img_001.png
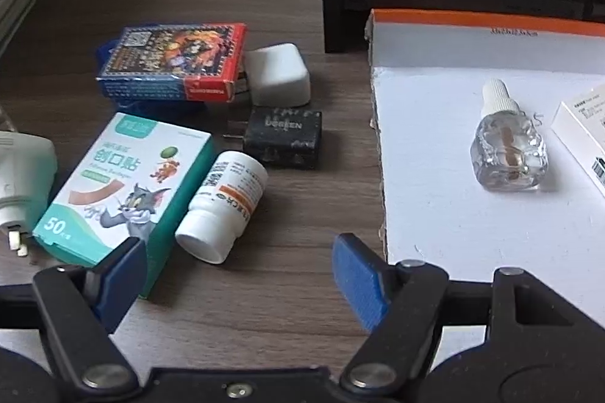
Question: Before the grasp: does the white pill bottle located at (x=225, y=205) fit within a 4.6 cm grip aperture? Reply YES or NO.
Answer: YES

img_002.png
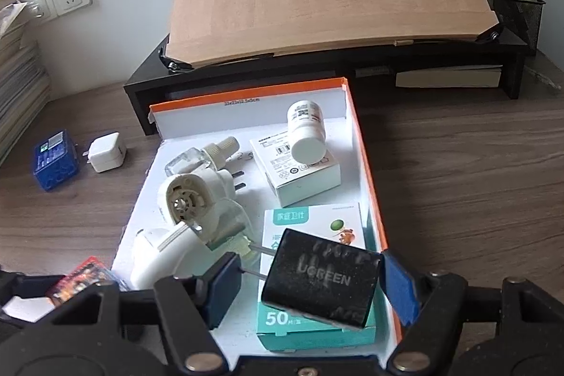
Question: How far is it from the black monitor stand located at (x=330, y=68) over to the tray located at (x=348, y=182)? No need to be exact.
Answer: 15 cm

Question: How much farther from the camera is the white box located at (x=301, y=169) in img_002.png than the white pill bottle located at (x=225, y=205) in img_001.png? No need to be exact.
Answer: 6 cm

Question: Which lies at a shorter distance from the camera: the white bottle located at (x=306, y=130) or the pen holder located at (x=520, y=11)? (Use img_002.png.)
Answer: the white bottle

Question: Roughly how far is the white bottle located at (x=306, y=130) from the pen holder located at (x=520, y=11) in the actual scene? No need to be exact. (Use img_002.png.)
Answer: 42 cm

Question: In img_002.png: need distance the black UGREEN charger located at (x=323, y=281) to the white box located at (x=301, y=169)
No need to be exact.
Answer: 17 cm

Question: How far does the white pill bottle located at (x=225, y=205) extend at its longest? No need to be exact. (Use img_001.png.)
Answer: 6 cm

